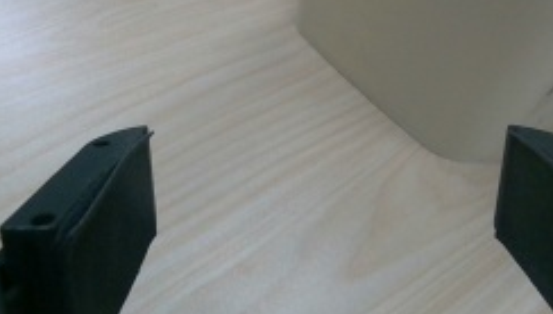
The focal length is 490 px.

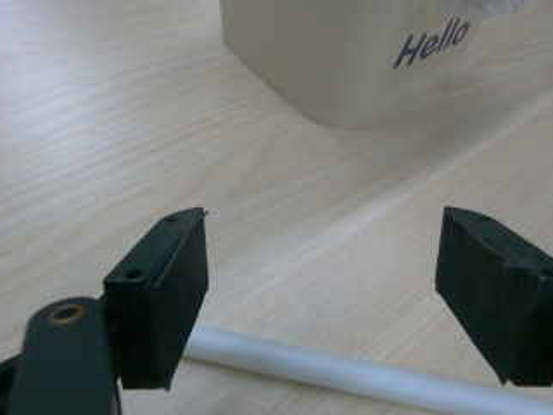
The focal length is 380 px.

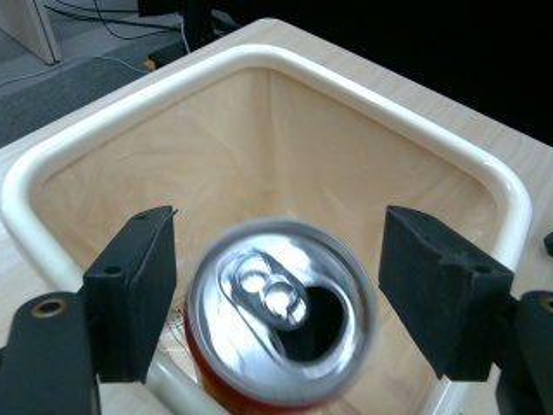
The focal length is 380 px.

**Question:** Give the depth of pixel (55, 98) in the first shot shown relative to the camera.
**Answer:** 23.5 centimetres

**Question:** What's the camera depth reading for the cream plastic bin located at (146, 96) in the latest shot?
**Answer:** 16.2 centimetres

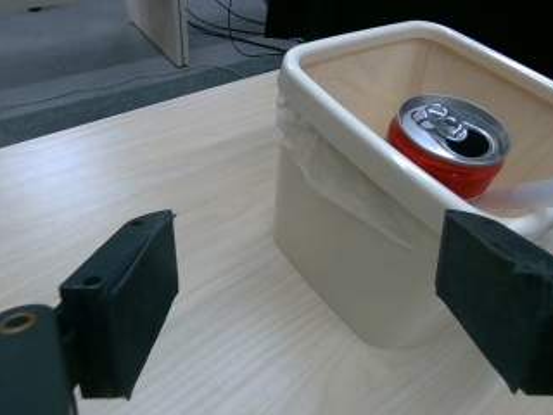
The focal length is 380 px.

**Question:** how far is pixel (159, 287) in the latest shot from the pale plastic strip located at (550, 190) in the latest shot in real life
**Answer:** 14.1 centimetres

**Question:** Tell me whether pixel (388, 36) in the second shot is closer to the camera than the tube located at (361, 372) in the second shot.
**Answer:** No

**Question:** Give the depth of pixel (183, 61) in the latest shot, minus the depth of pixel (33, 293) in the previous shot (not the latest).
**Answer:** 142.1 centimetres

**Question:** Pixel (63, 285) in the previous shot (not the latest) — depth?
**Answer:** 10.1 centimetres

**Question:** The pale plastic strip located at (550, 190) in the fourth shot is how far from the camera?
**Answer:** 13.8 centimetres

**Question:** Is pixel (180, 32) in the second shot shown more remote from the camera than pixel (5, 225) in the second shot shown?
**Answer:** Yes

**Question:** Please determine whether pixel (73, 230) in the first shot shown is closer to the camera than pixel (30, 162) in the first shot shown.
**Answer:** Yes

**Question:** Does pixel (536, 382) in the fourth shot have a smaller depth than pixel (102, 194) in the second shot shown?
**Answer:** Yes

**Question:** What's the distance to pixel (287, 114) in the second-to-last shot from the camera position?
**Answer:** 21.8 centimetres

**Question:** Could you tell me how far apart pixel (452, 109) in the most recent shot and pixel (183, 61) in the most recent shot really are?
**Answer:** 167.4 centimetres

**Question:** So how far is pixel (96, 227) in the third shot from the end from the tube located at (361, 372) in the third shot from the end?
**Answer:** 13.5 centimetres

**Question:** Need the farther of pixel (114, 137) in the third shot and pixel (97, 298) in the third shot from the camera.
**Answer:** Pixel (114, 137) in the third shot

